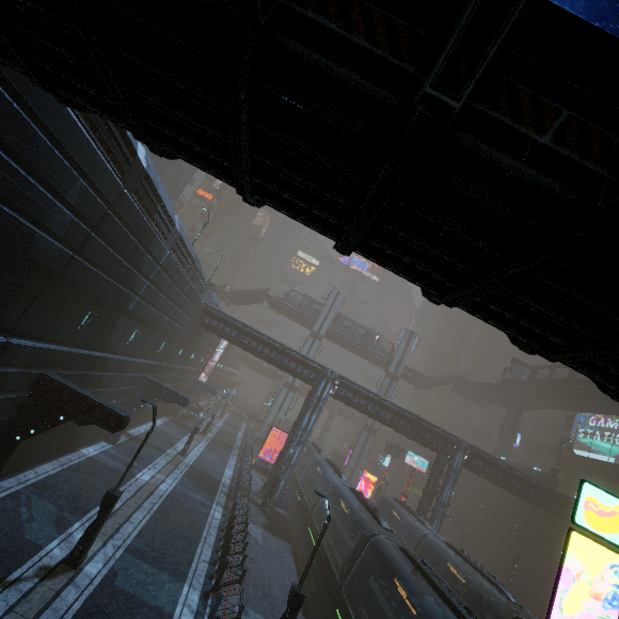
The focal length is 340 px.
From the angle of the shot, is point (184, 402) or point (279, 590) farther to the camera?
point (184, 402)

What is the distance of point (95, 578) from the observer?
38.5 ft

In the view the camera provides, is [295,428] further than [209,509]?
Yes

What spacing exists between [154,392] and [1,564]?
13887mm

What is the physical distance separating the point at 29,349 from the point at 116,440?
14.7 metres

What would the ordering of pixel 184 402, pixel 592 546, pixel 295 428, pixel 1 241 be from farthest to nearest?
pixel 295 428 > pixel 184 402 > pixel 1 241 > pixel 592 546

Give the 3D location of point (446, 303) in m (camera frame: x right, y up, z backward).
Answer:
(1.57, 0.08, -3.95)

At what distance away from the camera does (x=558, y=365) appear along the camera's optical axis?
44160mm

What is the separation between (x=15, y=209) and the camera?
8.25m

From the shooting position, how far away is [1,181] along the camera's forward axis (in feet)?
24.5

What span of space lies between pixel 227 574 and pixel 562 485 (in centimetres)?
5076

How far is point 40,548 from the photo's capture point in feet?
38.4

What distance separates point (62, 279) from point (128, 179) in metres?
4.21

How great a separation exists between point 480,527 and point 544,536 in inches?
344

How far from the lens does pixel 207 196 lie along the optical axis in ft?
206

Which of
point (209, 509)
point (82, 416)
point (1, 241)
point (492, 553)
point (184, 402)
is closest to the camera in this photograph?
point (1, 241)

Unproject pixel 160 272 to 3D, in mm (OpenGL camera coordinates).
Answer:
(-7902, 1986, -17847)

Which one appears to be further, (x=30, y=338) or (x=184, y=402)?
(x=184, y=402)

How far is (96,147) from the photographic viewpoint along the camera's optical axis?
9610 mm

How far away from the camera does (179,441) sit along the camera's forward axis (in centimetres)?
3232

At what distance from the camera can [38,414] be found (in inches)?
479

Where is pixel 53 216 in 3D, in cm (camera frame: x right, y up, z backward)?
(-717, 264, -933)

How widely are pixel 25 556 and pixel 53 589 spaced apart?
163 cm
